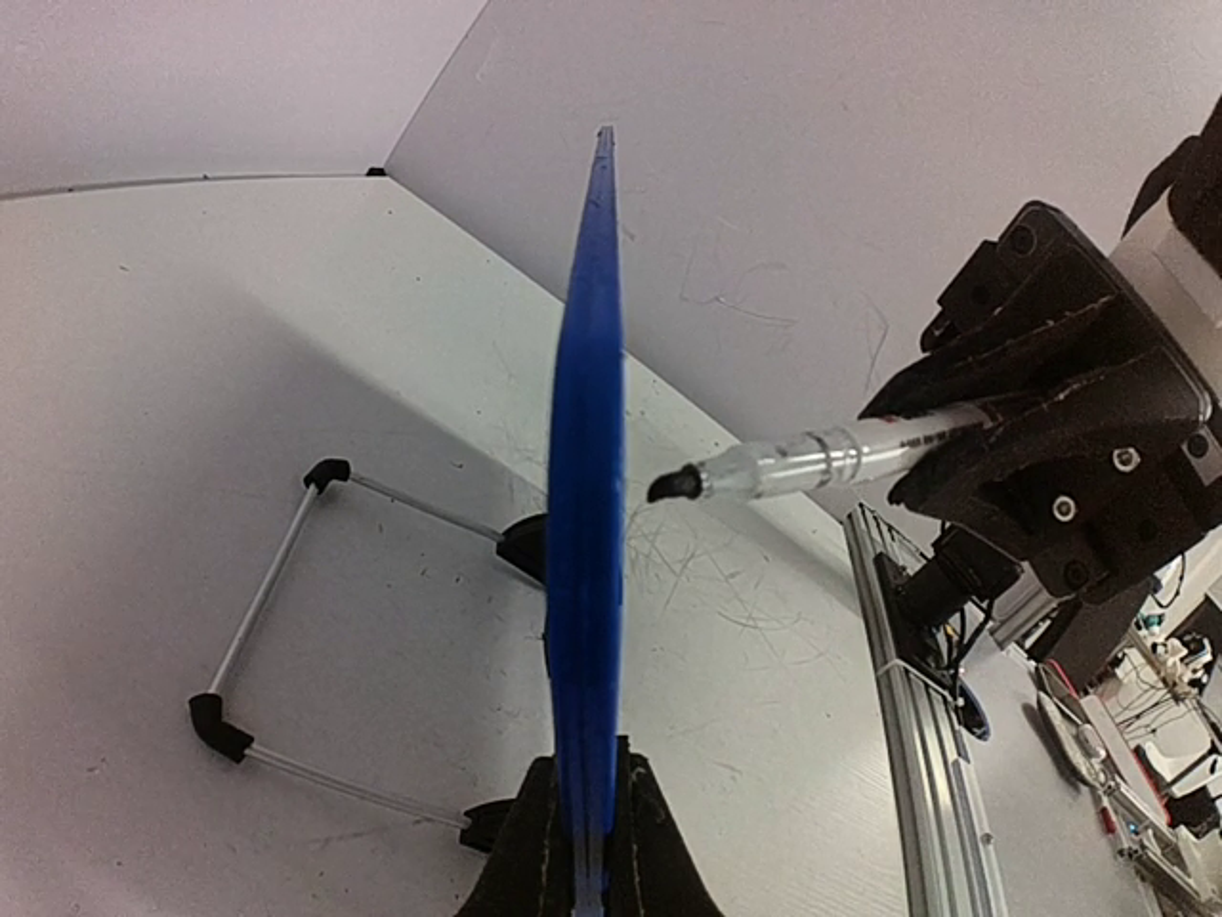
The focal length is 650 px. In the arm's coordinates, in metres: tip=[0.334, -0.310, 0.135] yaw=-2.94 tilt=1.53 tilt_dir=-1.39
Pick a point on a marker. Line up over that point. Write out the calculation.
Marker: pixel (821, 461)
Going straight down, the gripper lands: below the image
Offset right in the image ≈ 0.003 m
Offset up in the image ≈ 0.022 m
Image right, in the arm's axes = (cos(yaw), sin(yaw)) = (cos(-2.94), sin(-2.94)) = (-0.980, -0.200)
Image up, in the arm's axes = (-sin(yaw), cos(yaw)) = (0.200, -0.980)
Move = offset right × image right + offset up × image up = 0.003 × (-0.980, -0.200) + 0.022 × (0.200, -0.980) = (0.001, -0.022) m
Goal = tip + move = (0.334, -0.310) + (0.001, -0.022) = (0.335, -0.332) m
Length of the move = √(0.001² + (-0.022)²) = 0.022 m
Lined up before the move (within 0.02 m)? 0.022 ≥ 0.02, so no
